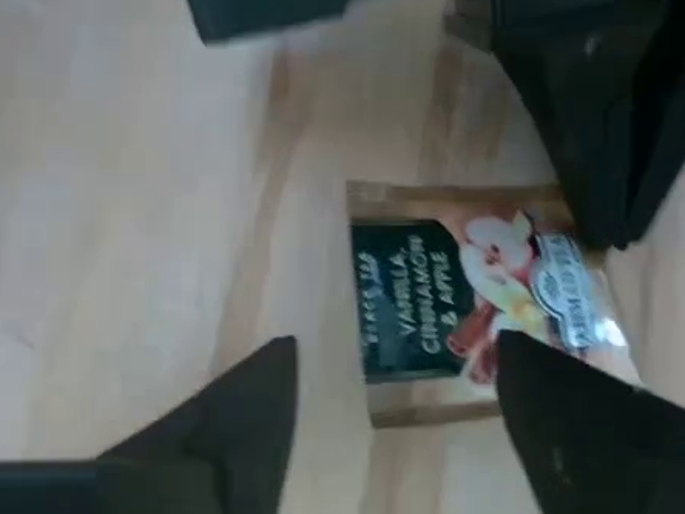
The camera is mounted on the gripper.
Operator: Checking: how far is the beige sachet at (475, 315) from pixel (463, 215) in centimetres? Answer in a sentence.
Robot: The real-world distance between the beige sachet at (475, 315) and pixel (463, 215) is approximately 2.9 cm.
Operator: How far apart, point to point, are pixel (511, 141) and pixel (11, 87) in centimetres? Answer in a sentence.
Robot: Measured in 3D, the distance from pixel (511, 141) to pixel (11, 87) is 15.2 cm.
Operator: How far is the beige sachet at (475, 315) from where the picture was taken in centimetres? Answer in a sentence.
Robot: The camera sees the beige sachet at (475, 315) at a depth of 14.3 cm.
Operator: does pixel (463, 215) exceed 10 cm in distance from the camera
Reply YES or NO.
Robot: YES.
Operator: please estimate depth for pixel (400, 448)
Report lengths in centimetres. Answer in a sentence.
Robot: The depth of pixel (400, 448) is 13.9 cm.
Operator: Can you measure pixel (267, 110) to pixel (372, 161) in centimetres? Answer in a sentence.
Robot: Taking depth into account, pixel (267, 110) and pixel (372, 161) are 3.5 cm apart.
